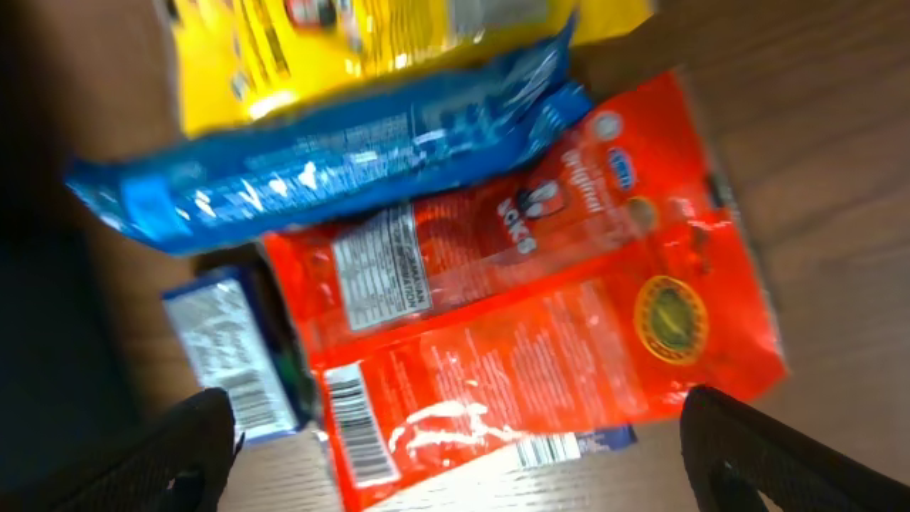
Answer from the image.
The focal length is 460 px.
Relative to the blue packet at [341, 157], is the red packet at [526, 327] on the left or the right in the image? Right.
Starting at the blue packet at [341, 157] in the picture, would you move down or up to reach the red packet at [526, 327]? Down.
